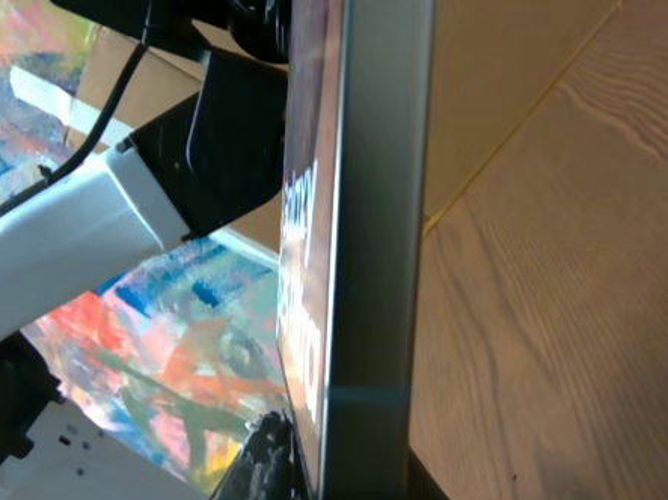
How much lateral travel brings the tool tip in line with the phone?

0.8 cm to the right

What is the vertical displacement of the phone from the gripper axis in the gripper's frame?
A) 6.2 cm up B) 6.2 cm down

A

